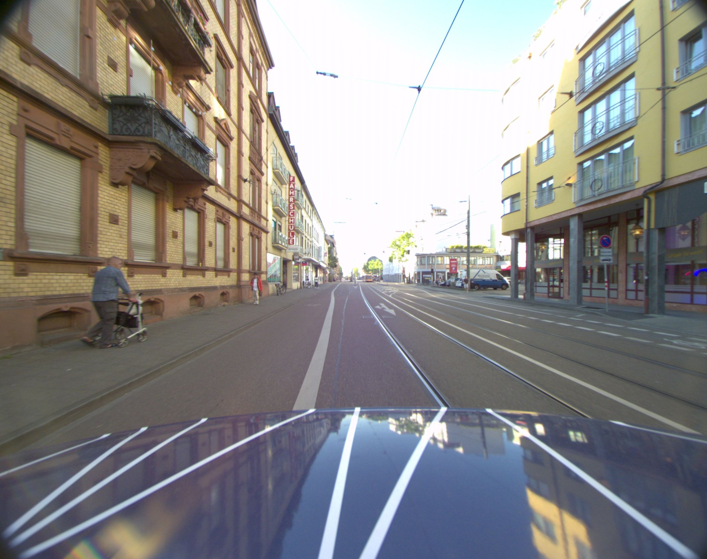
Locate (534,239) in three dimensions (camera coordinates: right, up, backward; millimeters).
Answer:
(12158, 2643, -16980)

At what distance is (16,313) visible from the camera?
4.46 metres

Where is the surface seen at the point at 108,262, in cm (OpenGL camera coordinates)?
(-584, 41, -618)

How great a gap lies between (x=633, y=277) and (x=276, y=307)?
63.8 ft

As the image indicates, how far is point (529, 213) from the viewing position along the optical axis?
55.4 ft

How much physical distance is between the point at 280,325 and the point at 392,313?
17.4ft

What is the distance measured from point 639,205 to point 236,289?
64.9 ft

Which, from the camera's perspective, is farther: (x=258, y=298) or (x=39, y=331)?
(x=258, y=298)

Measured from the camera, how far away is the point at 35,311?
471 centimetres

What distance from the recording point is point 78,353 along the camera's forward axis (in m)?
4.75

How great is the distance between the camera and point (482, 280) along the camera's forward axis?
30.3m

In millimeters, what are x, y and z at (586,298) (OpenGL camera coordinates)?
(14683, -1175, -15864)

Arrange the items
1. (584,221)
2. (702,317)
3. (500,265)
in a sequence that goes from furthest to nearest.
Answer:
(500,265)
(584,221)
(702,317)

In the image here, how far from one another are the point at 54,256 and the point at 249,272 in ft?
30.6

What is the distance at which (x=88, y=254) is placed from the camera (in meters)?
5.71

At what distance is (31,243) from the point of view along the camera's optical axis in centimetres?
485

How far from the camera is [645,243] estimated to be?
10376 millimetres

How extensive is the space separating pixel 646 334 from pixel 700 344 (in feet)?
4.00

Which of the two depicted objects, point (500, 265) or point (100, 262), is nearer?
point (100, 262)

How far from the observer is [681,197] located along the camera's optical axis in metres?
9.24

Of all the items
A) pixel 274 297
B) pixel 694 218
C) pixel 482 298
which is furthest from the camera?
pixel 482 298

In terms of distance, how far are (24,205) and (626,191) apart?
19.1m

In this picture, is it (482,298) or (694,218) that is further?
(482,298)
